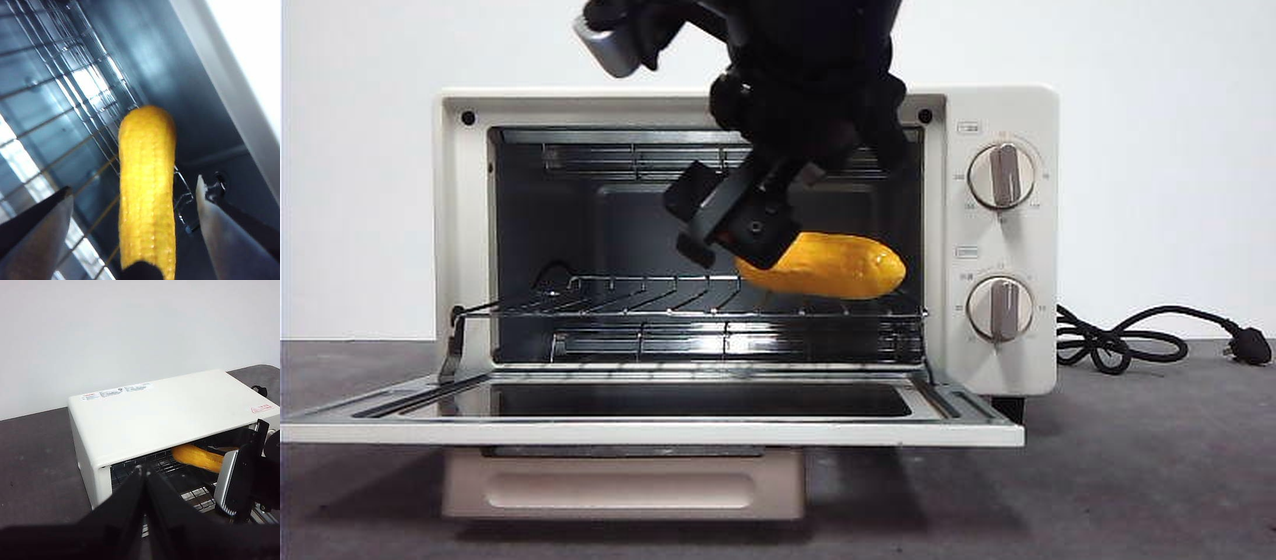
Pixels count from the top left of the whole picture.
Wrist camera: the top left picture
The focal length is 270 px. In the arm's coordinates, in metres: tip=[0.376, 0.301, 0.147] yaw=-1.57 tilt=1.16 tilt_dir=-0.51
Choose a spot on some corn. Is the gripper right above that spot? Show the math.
Corn: pixel (147, 190)
Spot straight below the gripper: (136, 193)
Gap right in the picture ~ 0.008 m
Gap up in the picture ~ 0.004 m
Picture right, in the arm's axes = (cos(yaw), sin(yaw)) = (cos(-1.57), sin(-1.57)) = (0.001, -1.000)
Picture up, in the arm's axes = (-sin(yaw), cos(yaw)) = (1.000, 0.001)
Move = gap right * picture right + gap up * picture up = 0.008 * (0.001, -1.000) + 0.004 * (1.000, 0.001) = (0.004, -0.008) m
New position = tip + move = (0.376, 0.301) + (0.004, -0.008) = (0.380, 0.293) m
Distance to move = sqrt(0.004**2 + (-0.008)**2) = 0.009 m
Lined up (within 0.02 m)? 0.009 < 0.02, so yes
